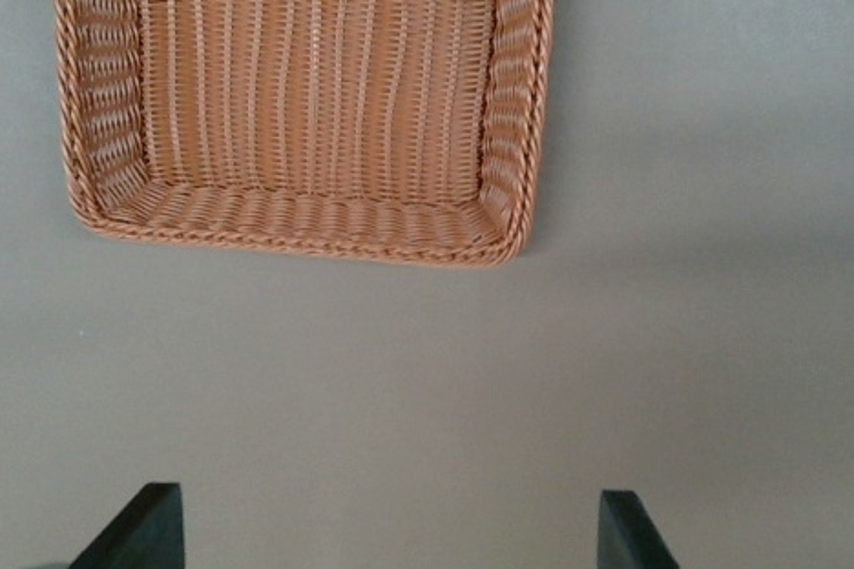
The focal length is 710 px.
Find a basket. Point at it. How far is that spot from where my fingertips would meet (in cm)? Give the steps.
Where the fingertips would meet: at (391, 528), depth ≈ 16.4 cm
Basket: at (298, 75), depth ≈ 55.7 cm
Forward = object depth - fingertip depth = 55.7 - 16.4 = 39.3 cm
Right of the fingertips ≈ -9.8 cm
Down from the fingertips ≈ -20.9 cm
Distance = √(forward² + right² + down²) = √(39.3² + (-9.8)² + (-20.9)²) = 45.6 cm
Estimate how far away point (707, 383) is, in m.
0.614
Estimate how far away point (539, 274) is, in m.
0.593
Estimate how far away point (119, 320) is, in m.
0.605
